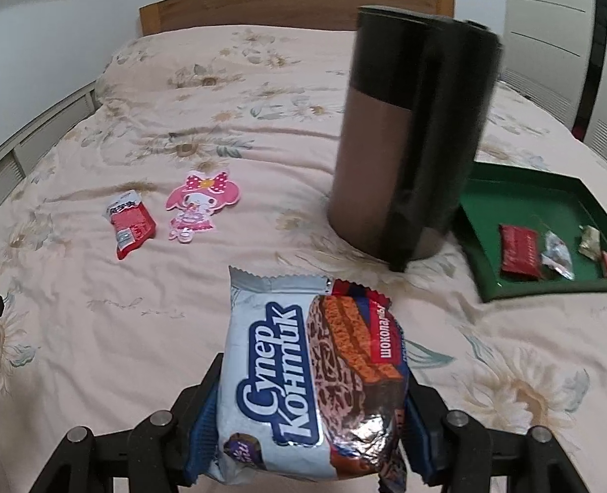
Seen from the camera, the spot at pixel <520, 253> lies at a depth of eleven inches.
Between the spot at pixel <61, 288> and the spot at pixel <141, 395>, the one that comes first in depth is the spot at pixel <141, 395>.
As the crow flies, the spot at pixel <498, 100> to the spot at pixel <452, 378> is thirty-eight inches.
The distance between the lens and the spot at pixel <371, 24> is seven inches.
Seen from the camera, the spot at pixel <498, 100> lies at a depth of thirty inches.
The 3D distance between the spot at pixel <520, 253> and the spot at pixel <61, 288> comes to twenty-one inches.
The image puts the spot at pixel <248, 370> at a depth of three inches.
